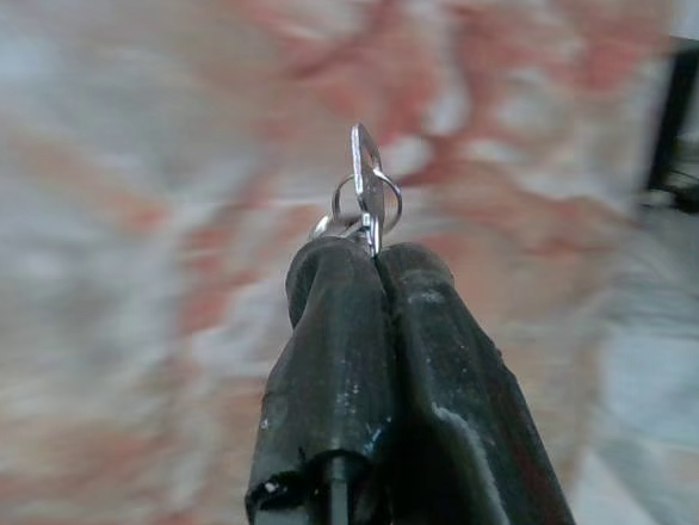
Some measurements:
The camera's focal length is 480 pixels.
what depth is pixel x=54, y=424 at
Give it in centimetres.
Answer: That's 30.0 cm.
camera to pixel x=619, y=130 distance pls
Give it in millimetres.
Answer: Its depth is about 302 mm.
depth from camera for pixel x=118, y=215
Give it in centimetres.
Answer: Depth: 24.3 cm.
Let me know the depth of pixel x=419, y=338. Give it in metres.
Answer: Looks like 0.063 m.
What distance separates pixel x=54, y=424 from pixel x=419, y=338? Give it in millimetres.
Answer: Straight line: 319 mm.
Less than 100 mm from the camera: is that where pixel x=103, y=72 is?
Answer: no
